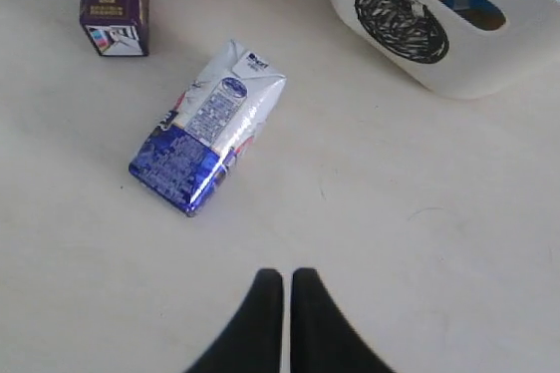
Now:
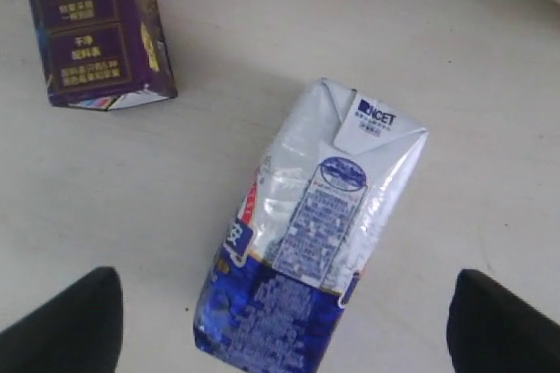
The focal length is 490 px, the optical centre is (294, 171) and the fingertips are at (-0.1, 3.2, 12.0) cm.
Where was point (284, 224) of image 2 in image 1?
[196, 108]
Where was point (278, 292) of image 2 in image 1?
[185, 144]
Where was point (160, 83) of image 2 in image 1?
[142, 33]
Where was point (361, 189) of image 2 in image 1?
[243, 97]
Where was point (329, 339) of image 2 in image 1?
[210, 182]
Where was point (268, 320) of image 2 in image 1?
[175, 159]
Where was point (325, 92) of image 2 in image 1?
[232, 45]
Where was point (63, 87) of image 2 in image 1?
[89, 14]
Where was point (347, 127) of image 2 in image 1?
[241, 63]
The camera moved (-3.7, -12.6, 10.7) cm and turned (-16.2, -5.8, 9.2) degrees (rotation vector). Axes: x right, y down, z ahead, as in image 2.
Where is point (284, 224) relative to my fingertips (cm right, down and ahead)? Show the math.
Match in image 1: (196, 108)
Lens distortion: small
Corrected for the turn = (196, 108) rotated by (16.2, 5.8, -9.2) degrees = (221, -25)
Parallax in y = -25 - 224 = -249 px
Pixels from centre = -25 - 171 = -196 px
Depth = (focal length · move down - pixels from centre · move ahead) / parallax = (490 · (-12.6) - (-196) · 10.7) / (-249) = (-6174 - (-2097.2)) / (-249) = -4076.8 / (-249) = 16.4 cm
Right of the camera = (x - centre x) · depth / focal length = (284 - 294) · 16.4 / 490 = -0.3 cm
Down from the camera = (y - centre y) · depth / focal length = (224 - 171) · 16.4 / 490 = 1.8 cm
Offset = (right, down, depth) - fingertips = (-0.3, 1.8, 16.4) - (-0.1, 3.2, 12.0) = (-0.2, -1.4, 4.4) cm
Is that point where the fingertips would close? no
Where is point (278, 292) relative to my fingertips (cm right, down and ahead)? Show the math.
Match in image 1: (185, 144)
Lens distortion: small
Corrected for the turn = (185, 144) rotated by (16.2, 5.8, -9.2) degrees = (217, 16)
Parallax in y = 16 - 292 = -276 px
Pixels from centre = 16 - 171 = -155 px
Depth = (focal length · move down - pixels from centre · move ahead) / parallax = (490 · (-12.6) - (-155) · 10.7) / (-276) = (-6174 - (-1658.5)) / (-276) = -4515.5 / (-276) = 16.4 cm
Right of the camera = (x - centre x) · depth / focal length = (278 - 294) · 16.4 / 490 = -0.5 cm
Down from the camera = (y - centre y) · depth / focal length = (292 - 171) · 16.4 / 490 = 4.0 cm
Offset = (right, down, depth) - fingertips = (-0.5, 4.0, 16.4) - (-0.1, 3.2, 12.0) = (-0.4, 0.8, 4.4) cm
Is that point where the fingertips would close? no
